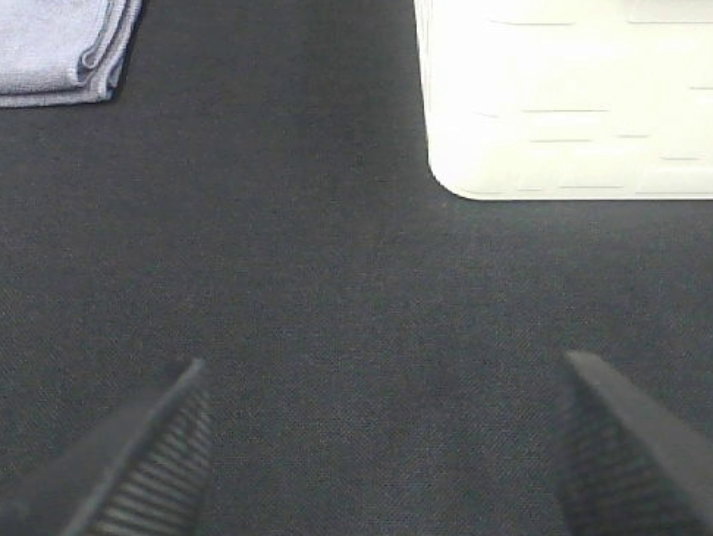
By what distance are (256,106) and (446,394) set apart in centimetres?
24.1

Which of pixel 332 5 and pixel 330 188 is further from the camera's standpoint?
pixel 332 5

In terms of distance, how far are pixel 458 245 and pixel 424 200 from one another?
39 millimetres

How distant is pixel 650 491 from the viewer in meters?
0.089

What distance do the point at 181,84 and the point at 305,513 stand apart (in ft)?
1.010

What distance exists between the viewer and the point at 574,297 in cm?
41.3

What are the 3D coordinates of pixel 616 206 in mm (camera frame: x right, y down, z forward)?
(161, -38, 450)

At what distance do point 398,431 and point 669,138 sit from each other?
8.49 inches

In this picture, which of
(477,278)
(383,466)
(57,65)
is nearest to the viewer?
(383,466)

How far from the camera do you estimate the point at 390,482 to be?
356 mm

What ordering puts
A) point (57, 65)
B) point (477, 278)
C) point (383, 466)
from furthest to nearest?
point (57, 65), point (477, 278), point (383, 466)

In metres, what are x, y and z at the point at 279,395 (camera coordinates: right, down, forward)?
(-0.039, 0.065, 0.381)

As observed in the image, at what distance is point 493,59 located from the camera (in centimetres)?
35.0

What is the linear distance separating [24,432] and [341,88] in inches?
11.41

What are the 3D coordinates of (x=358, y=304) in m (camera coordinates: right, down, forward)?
(0.001, 0.020, 0.410)

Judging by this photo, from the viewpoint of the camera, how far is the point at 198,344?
1.305ft

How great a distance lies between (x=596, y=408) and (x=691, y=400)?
0.310 meters

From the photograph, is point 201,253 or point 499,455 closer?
point 499,455

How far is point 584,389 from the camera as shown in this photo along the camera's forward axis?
109mm

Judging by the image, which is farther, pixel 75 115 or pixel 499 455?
pixel 75 115

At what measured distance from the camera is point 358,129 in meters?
0.487

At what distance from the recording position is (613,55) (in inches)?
13.54

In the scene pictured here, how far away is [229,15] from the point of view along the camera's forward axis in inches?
21.93
